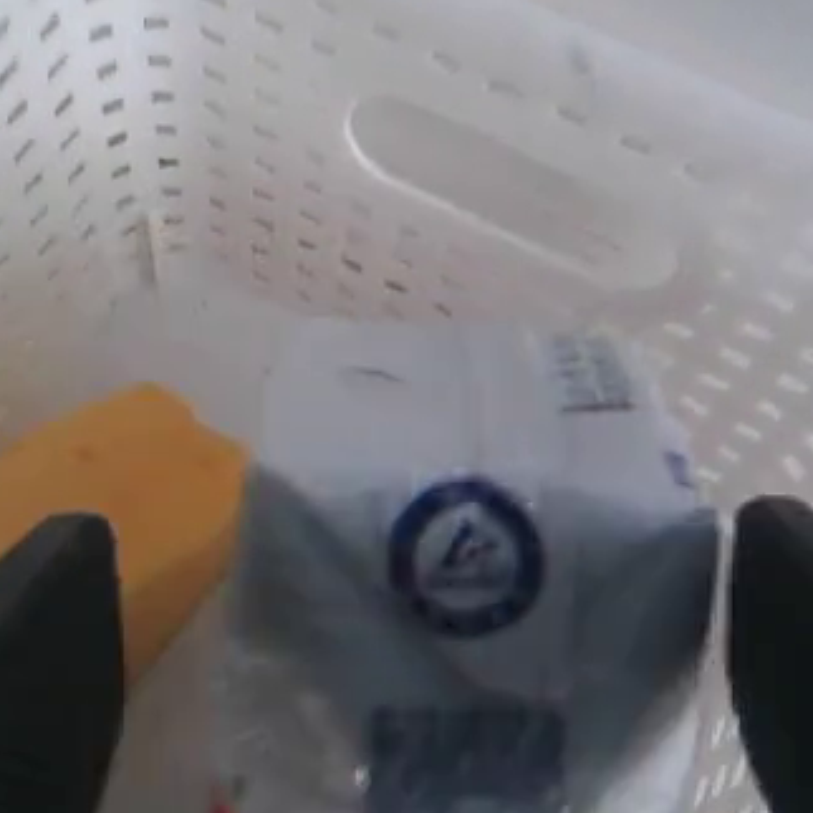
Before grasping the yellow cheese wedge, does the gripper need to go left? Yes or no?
Yes
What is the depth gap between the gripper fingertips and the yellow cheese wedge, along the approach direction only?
2.6 in
